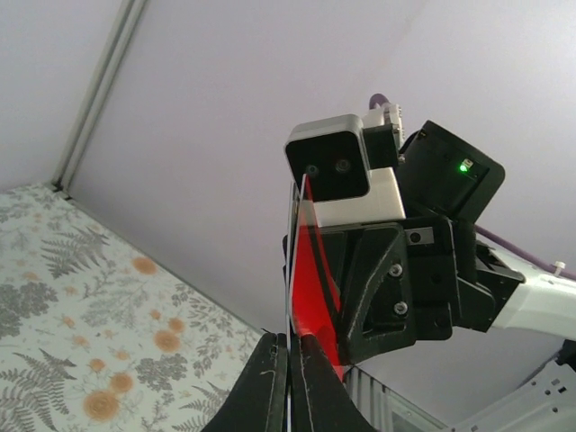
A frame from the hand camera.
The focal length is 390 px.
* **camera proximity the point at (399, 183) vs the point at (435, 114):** the point at (399, 183)
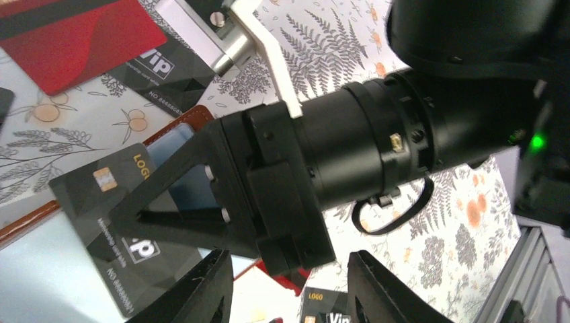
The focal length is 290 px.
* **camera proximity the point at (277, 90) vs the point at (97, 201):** the point at (277, 90)
